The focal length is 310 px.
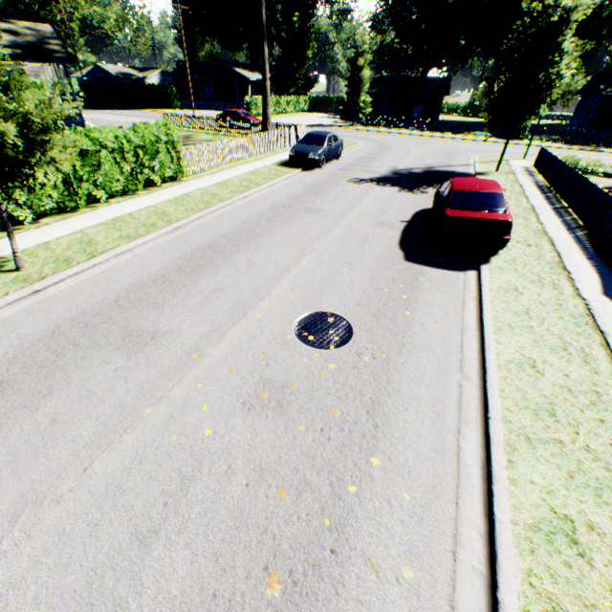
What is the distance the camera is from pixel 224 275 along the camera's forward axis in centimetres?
736

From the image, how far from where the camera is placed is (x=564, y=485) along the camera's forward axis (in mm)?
3578

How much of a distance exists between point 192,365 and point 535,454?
16.3ft

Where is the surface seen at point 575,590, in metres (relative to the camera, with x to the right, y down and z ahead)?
(2.48, 2.62, 2.81)

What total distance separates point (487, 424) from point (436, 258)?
539cm

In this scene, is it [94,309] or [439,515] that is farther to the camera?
[94,309]

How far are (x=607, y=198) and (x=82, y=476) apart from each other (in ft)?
49.5

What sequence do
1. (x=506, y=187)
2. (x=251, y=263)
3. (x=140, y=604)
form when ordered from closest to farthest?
(x=140, y=604) < (x=251, y=263) < (x=506, y=187)

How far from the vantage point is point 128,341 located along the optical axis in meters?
5.38

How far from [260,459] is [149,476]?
4.21ft

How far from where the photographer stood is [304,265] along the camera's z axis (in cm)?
795

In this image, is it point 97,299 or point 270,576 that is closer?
point 270,576

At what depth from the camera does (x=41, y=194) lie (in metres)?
9.32

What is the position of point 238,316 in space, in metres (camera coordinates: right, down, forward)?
(-1.35, 0.20, 6.11)

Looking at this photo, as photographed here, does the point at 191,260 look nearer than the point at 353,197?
Yes

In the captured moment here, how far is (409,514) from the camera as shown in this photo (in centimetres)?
337

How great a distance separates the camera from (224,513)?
3.29 metres

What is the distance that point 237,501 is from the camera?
339 centimetres

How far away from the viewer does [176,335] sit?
5574 mm

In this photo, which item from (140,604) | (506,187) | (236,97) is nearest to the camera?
(140,604)

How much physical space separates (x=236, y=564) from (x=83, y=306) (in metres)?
5.59

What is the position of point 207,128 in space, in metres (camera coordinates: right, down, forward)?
(-9.01, -16.30, 28.12)

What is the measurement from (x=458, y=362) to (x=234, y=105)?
5964cm
